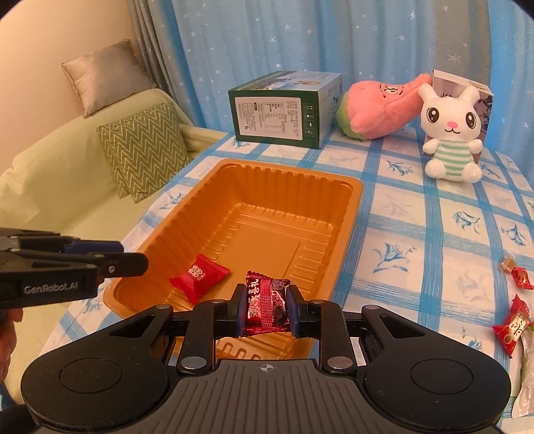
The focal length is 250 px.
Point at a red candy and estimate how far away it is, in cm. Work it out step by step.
Location: (204, 273)
Edges: (190, 266), (210, 287)
Apparent span = √((210 - 190)² + (287 - 266)²) = 29 px
Actual span ≈ 3.4 cm
Distance from the camera = focal length · actual span / apparent span = 250 · 3.4 / 29 = 29.3 cm
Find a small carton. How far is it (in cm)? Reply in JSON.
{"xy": [282, 107], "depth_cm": 46.0}
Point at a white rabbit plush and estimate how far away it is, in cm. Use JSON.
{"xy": [449, 119], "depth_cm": 31.2}
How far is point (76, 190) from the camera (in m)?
0.95
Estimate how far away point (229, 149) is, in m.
0.54
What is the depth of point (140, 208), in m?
1.01
